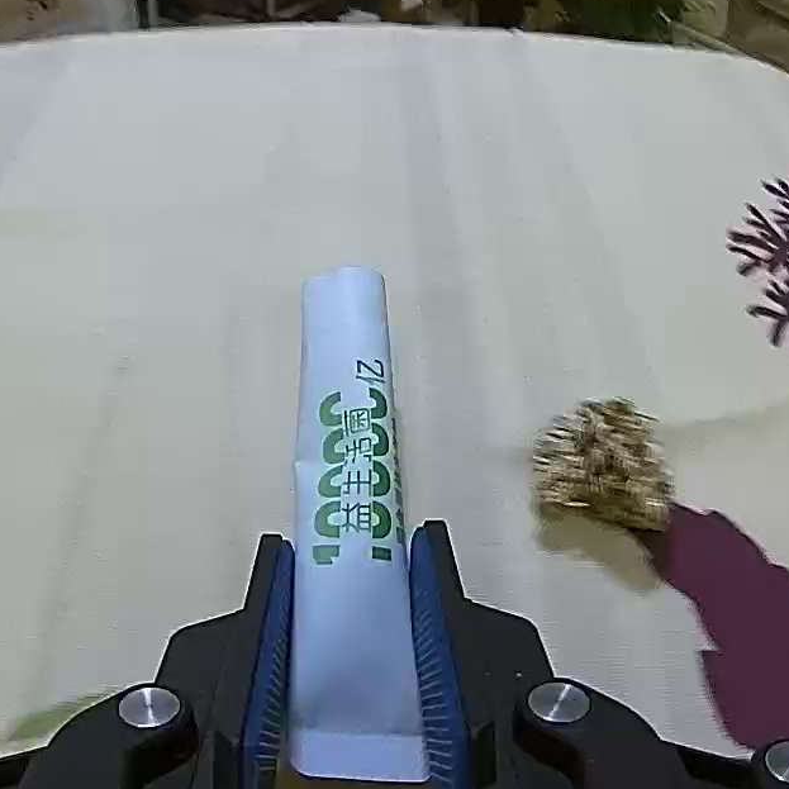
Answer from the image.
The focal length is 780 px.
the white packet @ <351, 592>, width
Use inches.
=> 0.7 inches
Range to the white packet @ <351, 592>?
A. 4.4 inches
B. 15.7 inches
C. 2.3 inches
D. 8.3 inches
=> A
